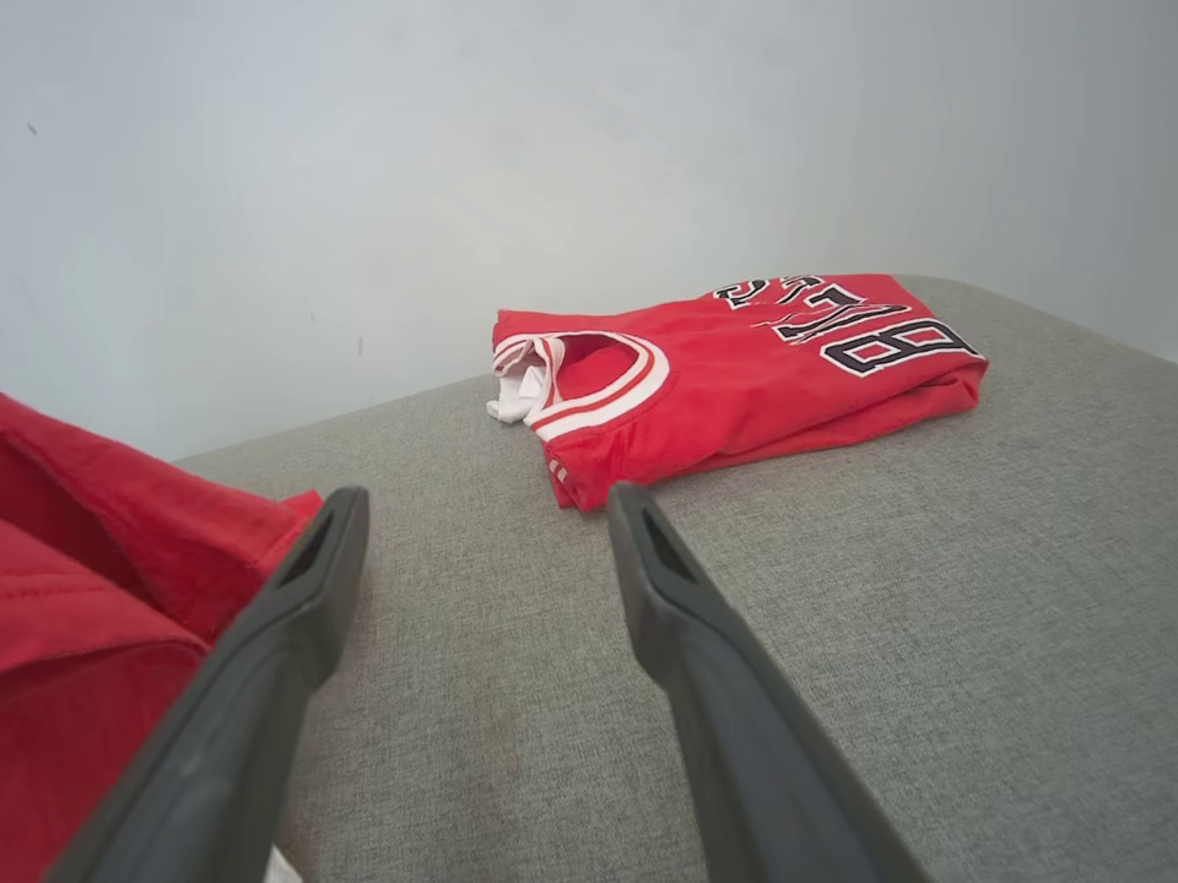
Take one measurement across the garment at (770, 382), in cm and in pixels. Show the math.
True size: about 22.2 cm
Opposite edges: (495, 417), (981, 356)
Apparent size = sqrt((981 - 495)^2 + (417 - 356)^2) = 490 px
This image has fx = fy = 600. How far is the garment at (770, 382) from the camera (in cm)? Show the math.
Distance = focal length * true size / apparent size = 600 * 22.2 / 490 = 27.2 cm
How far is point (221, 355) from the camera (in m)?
0.536
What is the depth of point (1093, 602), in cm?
17.0
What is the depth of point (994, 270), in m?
0.552
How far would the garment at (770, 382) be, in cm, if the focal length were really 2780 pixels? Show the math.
Distance = focal length * true size / apparent size = 2780 * 22.2 / 490 = 126.0 cm
